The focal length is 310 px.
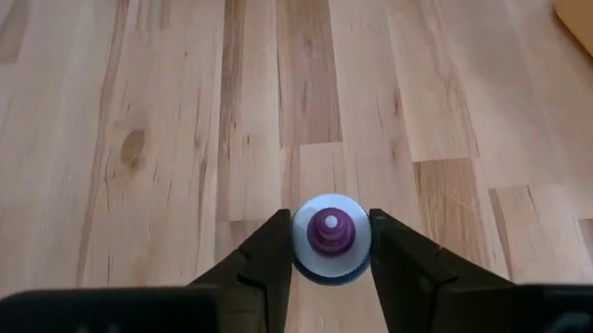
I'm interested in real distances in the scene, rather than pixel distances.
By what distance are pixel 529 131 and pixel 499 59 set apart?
0.190ft

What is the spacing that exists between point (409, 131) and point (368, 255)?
13.6cm

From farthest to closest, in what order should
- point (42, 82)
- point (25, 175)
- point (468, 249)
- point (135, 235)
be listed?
point (42, 82) → point (25, 175) → point (135, 235) → point (468, 249)

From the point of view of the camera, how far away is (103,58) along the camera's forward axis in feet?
0.848

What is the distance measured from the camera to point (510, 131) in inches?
7.85

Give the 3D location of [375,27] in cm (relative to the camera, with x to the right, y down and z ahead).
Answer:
(6.1, -10.8, 23.8)

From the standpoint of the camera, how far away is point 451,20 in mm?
232

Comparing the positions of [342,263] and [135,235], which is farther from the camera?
[135,235]

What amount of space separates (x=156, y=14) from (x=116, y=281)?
0.217 meters

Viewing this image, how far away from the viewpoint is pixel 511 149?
0.641 feet

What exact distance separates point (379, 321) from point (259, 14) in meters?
0.242

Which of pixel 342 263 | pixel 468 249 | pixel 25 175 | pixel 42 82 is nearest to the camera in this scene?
pixel 342 263

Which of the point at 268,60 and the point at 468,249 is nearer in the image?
the point at 468,249

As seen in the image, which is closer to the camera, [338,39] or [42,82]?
[338,39]

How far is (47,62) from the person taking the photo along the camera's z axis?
26.4cm

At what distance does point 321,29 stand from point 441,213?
0.164 meters

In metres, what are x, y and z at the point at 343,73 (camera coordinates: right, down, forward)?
(0.035, -0.069, 0.228)

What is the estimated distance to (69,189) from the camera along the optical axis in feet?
0.731

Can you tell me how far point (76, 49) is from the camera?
265 millimetres

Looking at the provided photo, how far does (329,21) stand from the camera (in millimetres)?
244

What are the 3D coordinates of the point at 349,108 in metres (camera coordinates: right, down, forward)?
(0.038, -0.041, 0.218)

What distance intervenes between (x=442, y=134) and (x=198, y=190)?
16.9 cm

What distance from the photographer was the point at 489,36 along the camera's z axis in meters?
0.224
